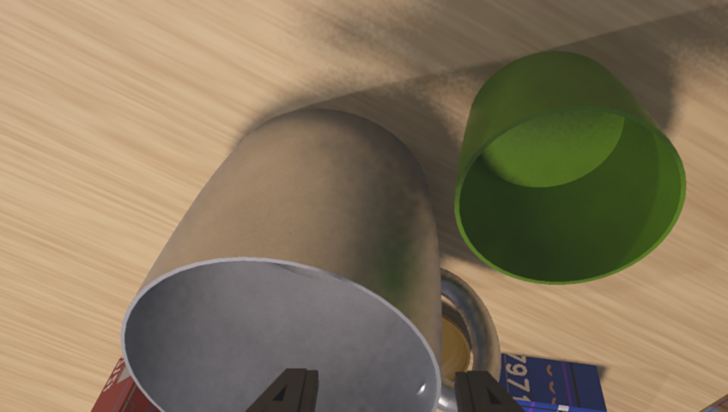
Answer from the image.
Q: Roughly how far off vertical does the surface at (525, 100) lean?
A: around 4 deg
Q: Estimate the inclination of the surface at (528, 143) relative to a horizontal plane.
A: around 0 deg
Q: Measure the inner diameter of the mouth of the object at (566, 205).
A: around 2.4 inches
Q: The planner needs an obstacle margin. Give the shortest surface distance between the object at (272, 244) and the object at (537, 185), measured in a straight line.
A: around 0.4 inches
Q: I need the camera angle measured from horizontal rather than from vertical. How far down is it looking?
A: around 53 deg
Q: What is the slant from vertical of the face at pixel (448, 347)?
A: around 90 deg
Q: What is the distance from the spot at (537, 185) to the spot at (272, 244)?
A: around 4.6 inches
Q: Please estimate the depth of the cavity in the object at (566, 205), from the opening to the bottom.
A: around 1.8 inches
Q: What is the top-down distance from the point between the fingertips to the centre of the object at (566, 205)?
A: around 1.8 inches
